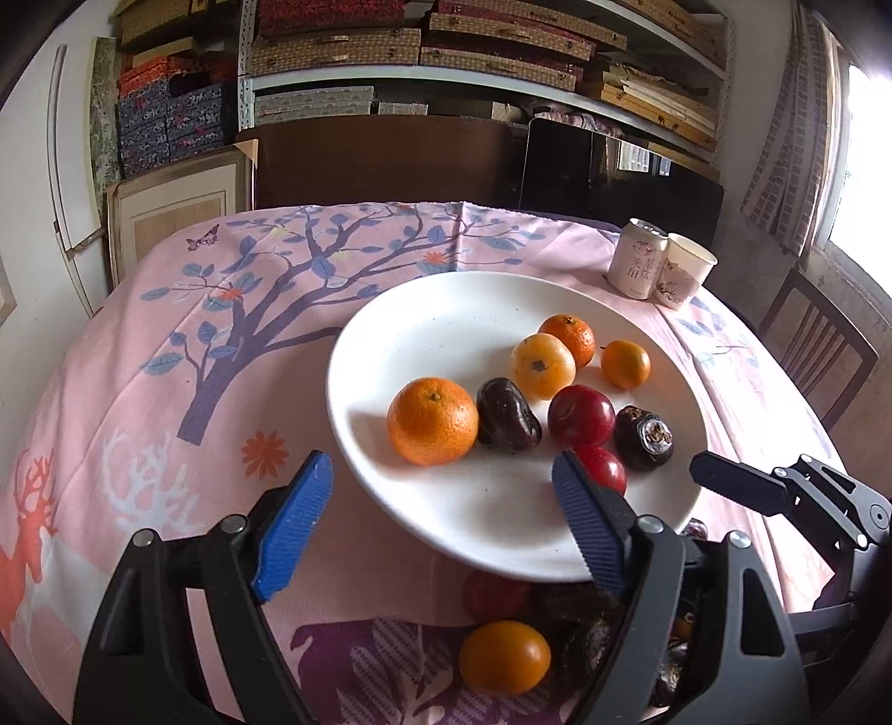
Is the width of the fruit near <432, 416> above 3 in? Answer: No
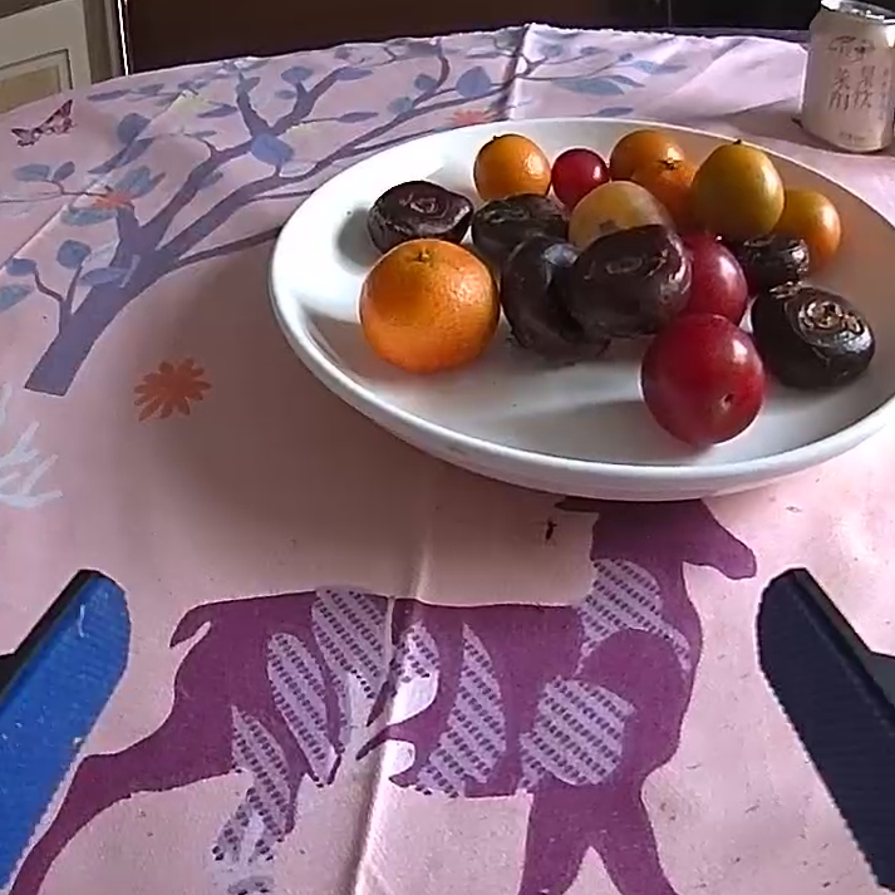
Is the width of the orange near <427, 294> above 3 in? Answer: No
